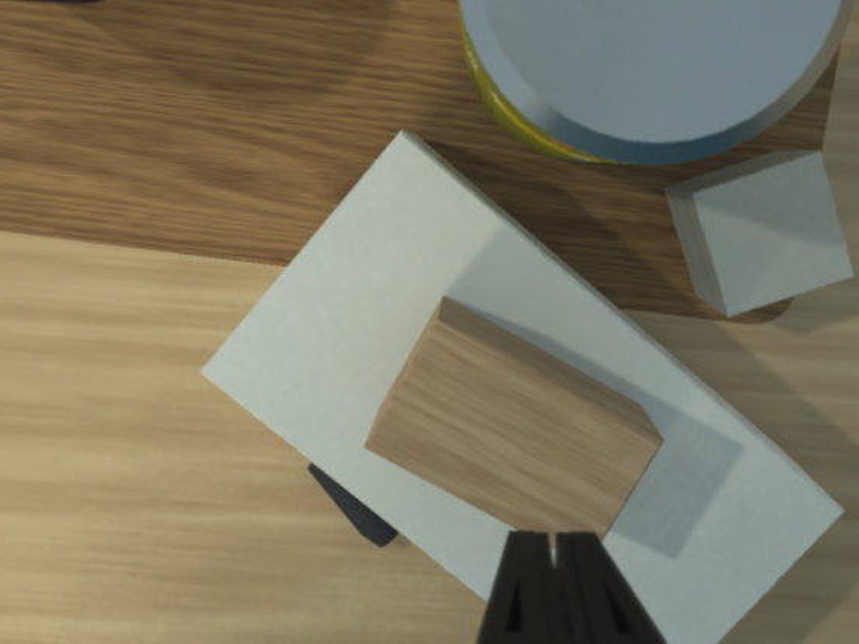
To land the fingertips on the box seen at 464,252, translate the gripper one inch to the left, one inch up and four inches forward.
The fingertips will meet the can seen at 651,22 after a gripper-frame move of one inch to the right, three inches up and one inch forward.
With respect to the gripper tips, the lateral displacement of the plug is two inches to the left.
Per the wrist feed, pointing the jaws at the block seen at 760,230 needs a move up.
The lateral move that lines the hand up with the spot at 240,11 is three inches to the left.
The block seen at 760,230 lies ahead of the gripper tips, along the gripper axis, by four inches.
